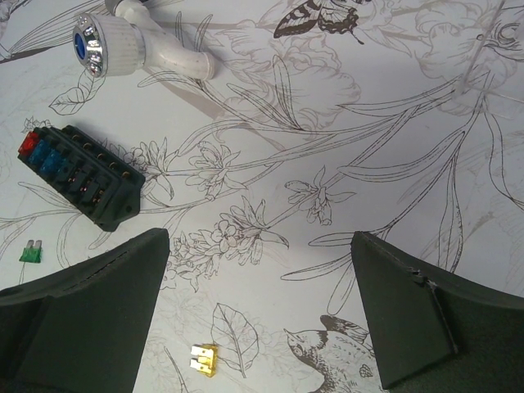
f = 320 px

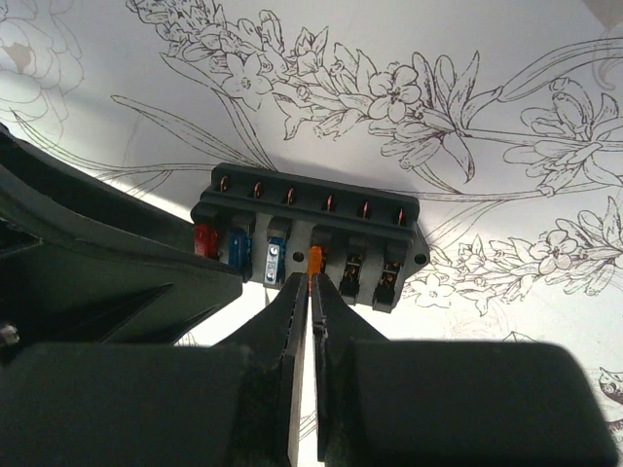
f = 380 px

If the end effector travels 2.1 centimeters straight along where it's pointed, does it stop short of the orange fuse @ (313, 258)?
No
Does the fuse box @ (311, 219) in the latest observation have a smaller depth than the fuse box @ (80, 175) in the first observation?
Yes
